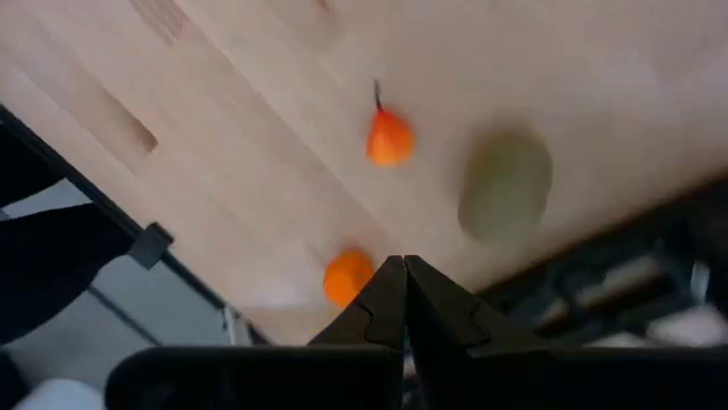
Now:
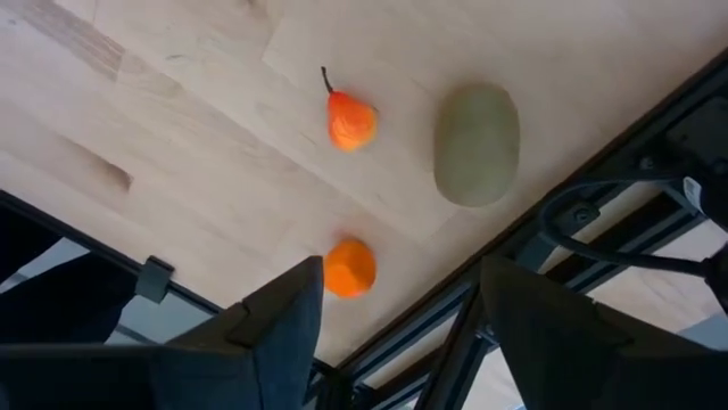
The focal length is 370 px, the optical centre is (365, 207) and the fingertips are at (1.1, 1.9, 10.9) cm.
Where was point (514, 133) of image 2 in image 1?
[545, 189]
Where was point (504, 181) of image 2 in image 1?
[525, 231]
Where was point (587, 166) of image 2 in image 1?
[602, 235]
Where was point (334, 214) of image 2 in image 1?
[348, 224]
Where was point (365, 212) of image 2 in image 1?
[379, 228]
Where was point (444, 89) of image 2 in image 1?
[487, 130]
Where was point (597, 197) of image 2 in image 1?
[607, 264]
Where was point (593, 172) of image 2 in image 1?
[609, 243]
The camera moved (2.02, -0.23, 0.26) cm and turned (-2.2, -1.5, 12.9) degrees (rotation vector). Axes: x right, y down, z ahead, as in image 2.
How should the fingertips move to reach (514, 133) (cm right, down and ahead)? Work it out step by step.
Same point in image 1: (545, 189)
Lens distortion: small
Corrected for the turn = (545, 189) rotated by (2.2, 1.5, -12.9) degrees = (548, 133)
Shift in x = 548 - 514 = 34 px
Pixels from centre = 548 - 365 = 183 px
Depth = (focal length * move right - pixels from centre * move ahead) / shift = (370 * 2.02 - 183 * 0.26) / 34 = (747.4 - 47.58) / 34 = 699.82 / 34 = 20.6 cm
Right of the camera = (x - centre x) * depth / focal length = (514 - 365) * 20.6 / 370 = 8.3 cm
Down from the camera = (y - centre y) * depth / focal length = (133 - 207) * 20.6 / 370 = -4.1 cm
Offset = (right, down, depth) - fingertips = (8.3, -4.1, 20.6) - (1.1, 1.9, 10.9) = (7.2, -6.0, 9.7) cm
Is that point where the fingertips would close? no
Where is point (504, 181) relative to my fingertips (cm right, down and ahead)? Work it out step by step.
Same point in image 1: (525, 231)
Lens distortion: small
Corrected for the turn = (525, 231) rotated by (2.2, 1.5, -12.9) degrees = (536, 179)
Shift in x = 536 - 504 = 32 px
Pixels from centre = 536 - 365 = 171 px
Depth = (focal length * move right - pixels from centre * move ahead) / shift = (370 * 2.02 - 171 * 0.26) / 32 = (747.4 - 44.46) / 32 = 702.94 / 32 = 22.0 cm
Right of the camera = (x - centre x) * depth / focal length = (504 - 365) * 22.0 / 370 = 8.3 cm
Down from the camera = (y - centre y) * depth / focal length = (181 - 207) * 22.0 / 370 = -1.5 cm
Offset = (right, down, depth) - fingertips = (8.3, -1.5, 22.0) - (1.1, 1.9, 10.9) = (7.2, -3.4, 11.1) cm
Is that point where the fingertips would close? no
